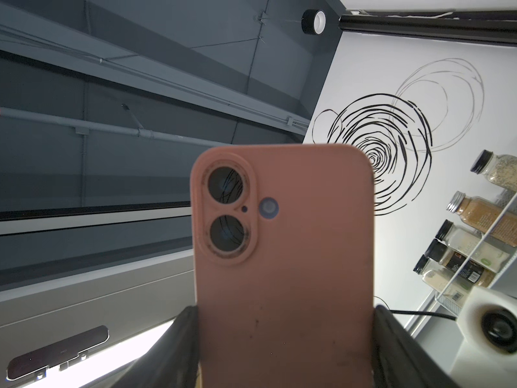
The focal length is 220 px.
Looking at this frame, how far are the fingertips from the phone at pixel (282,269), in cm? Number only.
2.6

